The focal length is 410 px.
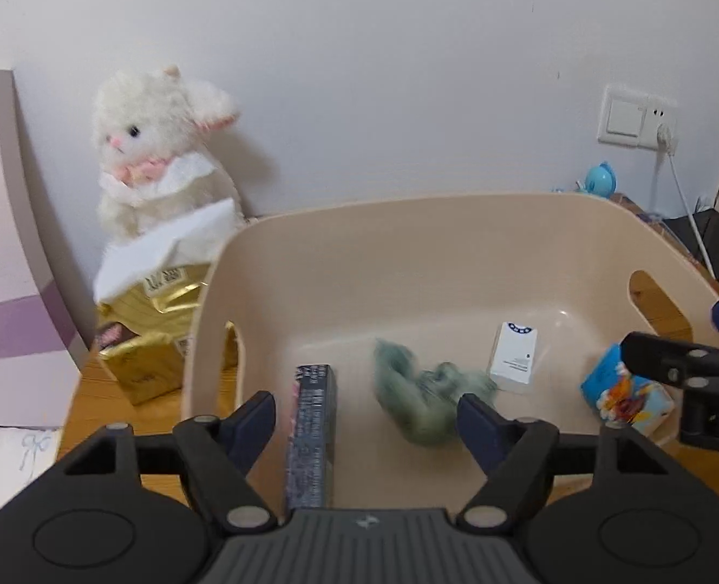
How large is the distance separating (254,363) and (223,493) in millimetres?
201

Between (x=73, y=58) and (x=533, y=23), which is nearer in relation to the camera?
(x=73, y=58)

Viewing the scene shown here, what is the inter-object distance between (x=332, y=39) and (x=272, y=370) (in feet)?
1.175

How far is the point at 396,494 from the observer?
233mm

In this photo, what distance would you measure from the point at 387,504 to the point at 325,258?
17.3 cm

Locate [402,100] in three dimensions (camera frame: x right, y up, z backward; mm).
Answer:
(51, 232, -450)

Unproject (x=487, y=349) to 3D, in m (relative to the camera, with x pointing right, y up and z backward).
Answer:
(0.103, -0.047, -0.315)

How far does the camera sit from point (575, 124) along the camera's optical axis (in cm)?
48.9

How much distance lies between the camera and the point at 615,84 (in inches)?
17.68

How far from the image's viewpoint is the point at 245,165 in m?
0.473

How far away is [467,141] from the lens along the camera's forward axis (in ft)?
1.618

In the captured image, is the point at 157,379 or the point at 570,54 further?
the point at 570,54

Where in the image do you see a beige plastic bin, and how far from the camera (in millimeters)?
(411, 221), 283 millimeters

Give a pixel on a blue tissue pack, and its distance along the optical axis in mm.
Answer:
(625, 394), 238 mm

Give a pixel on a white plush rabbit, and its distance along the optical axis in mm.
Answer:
(162,139), 332 mm

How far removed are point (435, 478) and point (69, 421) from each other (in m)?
0.307

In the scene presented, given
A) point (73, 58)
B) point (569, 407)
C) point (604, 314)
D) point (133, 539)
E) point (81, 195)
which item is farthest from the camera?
point (81, 195)

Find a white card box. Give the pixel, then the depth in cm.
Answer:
[514, 359], 29.3 cm

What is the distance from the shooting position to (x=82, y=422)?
0.275 meters

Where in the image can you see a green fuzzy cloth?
(416, 399)

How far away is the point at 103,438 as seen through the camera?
0.081 metres

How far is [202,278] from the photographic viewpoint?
29.6 centimetres

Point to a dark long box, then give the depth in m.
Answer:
(312, 426), 0.249 m
